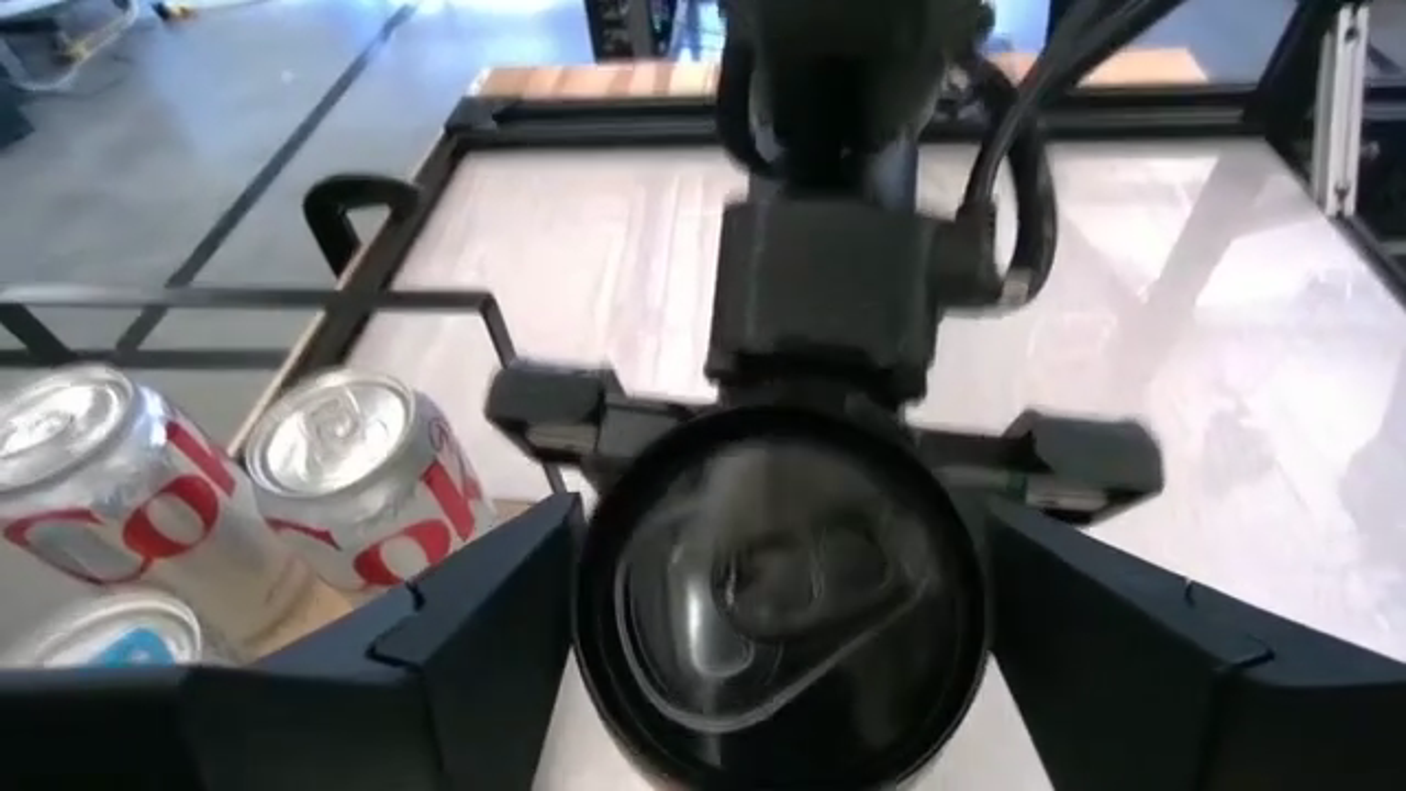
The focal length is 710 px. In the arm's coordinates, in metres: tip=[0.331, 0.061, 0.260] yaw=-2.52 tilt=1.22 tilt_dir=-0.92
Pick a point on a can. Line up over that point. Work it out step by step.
Can: at (128, 627)
Spot straight below the gripper: (776, 527)
Error right in the picture ≈ -0.164 m
Error up in the picture ≈ 0.027 m (measured parallel to the ground, though from here the point appears below the landing spot)
Picture right, in the arm's axes = (cos(yaw), sin(yaw)) = (cos(-2.52), sin(-2.52)) = (-0.813, -0.582)
Picture up, in the arm's axes = (-sin(yaw), cos(yaw)) = (0.582, -0.813)
Move = error right × picture right + error up × picture up = -0.164 × (-0.813, -0.582) + 0.027 × (0.582, -0.813) = (0.149, 0.073) m
Target = tip + move = (0.331, 0.061) + (0.149, 0.073) = (0.480, 0.134) m
Length of the move = √(0.149² + 0.073²) = 0.166 m
Lined up before moving (within 0.02 m)? 0.166 ≥ 0.02, so no
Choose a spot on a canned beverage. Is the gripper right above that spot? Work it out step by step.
Canned beverage: at (374, 502)
Spot straight below the gripper: (776, 527)
Error right in the picture ≈ -0.124 m
Error up in the picture ≈ 0.080 m
Picture right, in the arm's axes = (cos(yaw), sin(yaw)) = (cos(-2.52), sin(-2.52)) = (-0.813, -0.582)
Picture up, in the arm's axes = (-sin(yaw), cos(yaw)) = (0.582, -0.813)
Move = error right × picture right + error up × picture up = -0.124 × (-0.813, -0.582) + 0.080 × (0.582, -0.813) = (0.147, 0.007) m
Target = tip + move = (0.331, 0.061) + (0.147, 0.007) = (0.478, 0.068) m
Length of the move = √(0.147² + 0.007²) = 0.147 m
Lined up (within 0.02 m)? 0.147 ≥ 0.02, so no
